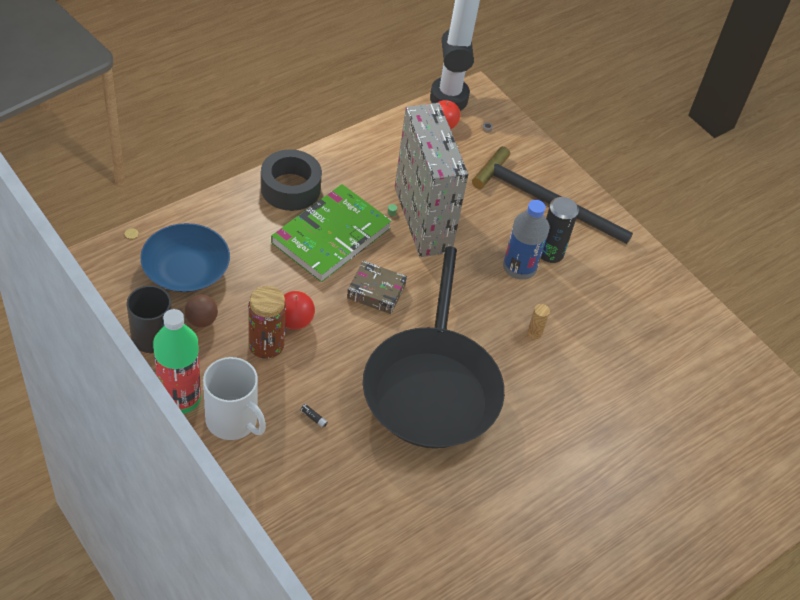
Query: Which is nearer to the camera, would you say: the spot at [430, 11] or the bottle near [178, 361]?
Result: bottle near [178, 361]
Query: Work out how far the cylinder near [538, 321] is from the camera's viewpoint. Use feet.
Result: 6.9
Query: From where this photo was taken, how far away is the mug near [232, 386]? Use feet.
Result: 6.5
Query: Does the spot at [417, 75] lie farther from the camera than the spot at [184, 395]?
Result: Yes.
